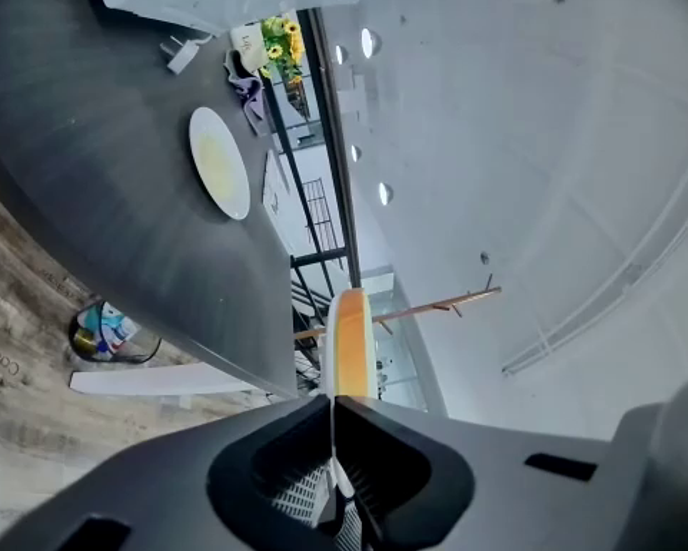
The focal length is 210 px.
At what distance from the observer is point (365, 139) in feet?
18.127

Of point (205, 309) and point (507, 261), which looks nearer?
point (205, 309)

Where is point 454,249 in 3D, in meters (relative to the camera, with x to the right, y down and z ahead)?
(2.078, -0.505, 3.893)

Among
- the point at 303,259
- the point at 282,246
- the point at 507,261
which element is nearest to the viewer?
the point at 282,246

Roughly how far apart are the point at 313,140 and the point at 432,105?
3.577 meters

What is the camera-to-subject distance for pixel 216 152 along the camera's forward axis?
237 millimetres

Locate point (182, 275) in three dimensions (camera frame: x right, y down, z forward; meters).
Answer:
(-0.129, -0.002, 0.148)

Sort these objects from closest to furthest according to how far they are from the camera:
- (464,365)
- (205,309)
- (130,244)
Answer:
1. (130,244)
2. (205,309)
3. (464,365)

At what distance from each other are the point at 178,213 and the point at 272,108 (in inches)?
32.18

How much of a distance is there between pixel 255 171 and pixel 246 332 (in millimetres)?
349

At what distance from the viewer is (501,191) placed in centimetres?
268.8

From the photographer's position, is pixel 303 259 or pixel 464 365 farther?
pixel 464 365

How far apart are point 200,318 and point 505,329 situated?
421.7cm

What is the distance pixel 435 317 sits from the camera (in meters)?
3.851

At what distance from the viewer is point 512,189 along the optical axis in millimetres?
2507

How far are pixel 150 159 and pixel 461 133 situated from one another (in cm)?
409.4

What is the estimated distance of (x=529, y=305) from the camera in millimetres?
2649

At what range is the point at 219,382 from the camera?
0.316 metres

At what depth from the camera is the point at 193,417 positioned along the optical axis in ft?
2.631

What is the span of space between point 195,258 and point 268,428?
166mm

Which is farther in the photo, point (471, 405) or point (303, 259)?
point (471, 405)

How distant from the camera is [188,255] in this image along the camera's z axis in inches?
6.29

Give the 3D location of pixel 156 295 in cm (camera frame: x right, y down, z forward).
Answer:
(-12.5, 1.1, 11.6)
